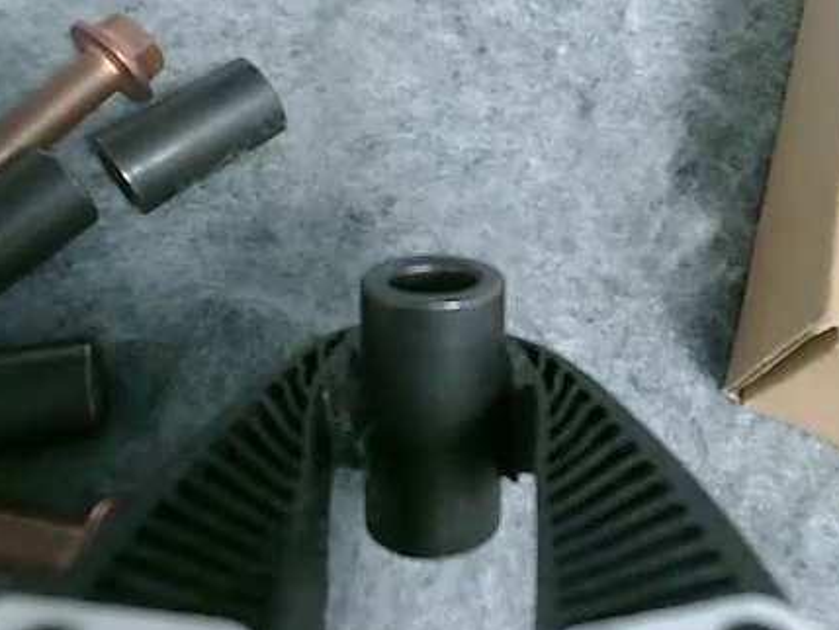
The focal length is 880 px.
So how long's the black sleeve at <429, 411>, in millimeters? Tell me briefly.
Taking its longest dimension, the black sleeve at <429, 411> measures about 40 mm.

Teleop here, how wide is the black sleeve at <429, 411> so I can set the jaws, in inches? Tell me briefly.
Edge to edge, the black sleeve at <429, 411> spans 0.8 in.

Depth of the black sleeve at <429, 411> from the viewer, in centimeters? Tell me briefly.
The distance between the lens and the black sleeve at <429, 411> is 11.1 cm.

